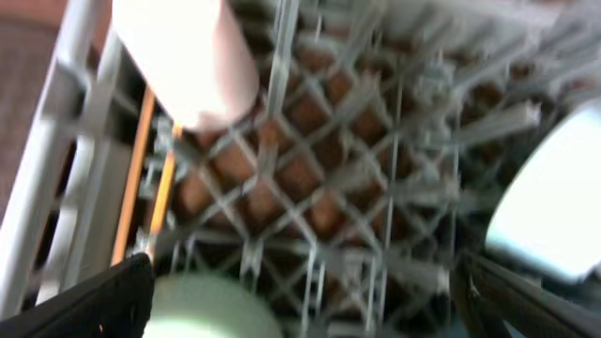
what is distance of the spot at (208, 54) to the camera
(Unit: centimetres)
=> about 16.5 cm
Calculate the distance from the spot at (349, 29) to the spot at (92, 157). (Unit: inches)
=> about 8.6 in
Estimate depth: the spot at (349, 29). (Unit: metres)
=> about 0.264 m
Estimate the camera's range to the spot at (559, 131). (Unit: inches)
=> about 6.8 in
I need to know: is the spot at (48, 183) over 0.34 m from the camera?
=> no
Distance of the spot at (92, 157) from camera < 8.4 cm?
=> no
